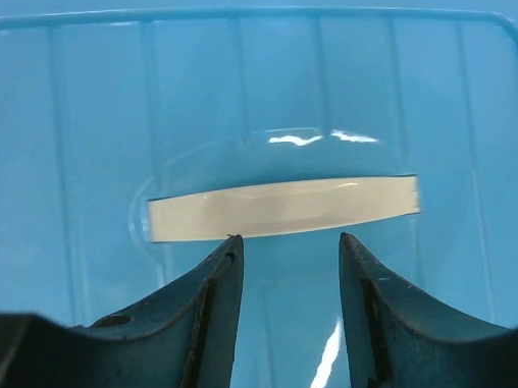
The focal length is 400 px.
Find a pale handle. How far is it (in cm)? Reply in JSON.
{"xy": [281, 207], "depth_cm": 19.5}
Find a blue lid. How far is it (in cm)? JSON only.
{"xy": [64, 99], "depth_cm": 18.6}
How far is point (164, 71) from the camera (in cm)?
19.5
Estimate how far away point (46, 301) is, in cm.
17.9
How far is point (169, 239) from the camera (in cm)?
18.9
